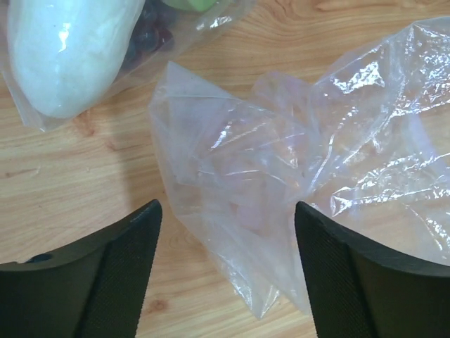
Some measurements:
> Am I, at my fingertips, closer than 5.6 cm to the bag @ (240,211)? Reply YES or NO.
NO
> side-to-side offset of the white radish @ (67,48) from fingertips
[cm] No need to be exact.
left: 8
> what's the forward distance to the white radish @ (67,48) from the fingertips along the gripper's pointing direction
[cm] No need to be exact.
5
